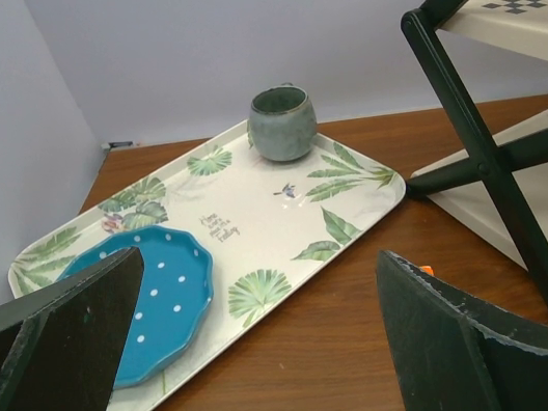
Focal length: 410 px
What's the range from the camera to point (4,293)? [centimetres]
49.4 cm
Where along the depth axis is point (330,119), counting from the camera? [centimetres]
68.4 cm
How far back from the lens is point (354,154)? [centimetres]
55.9 cm
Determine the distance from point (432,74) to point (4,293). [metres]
0.538 m
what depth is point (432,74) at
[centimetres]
35.8 cm
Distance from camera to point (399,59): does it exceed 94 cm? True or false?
False
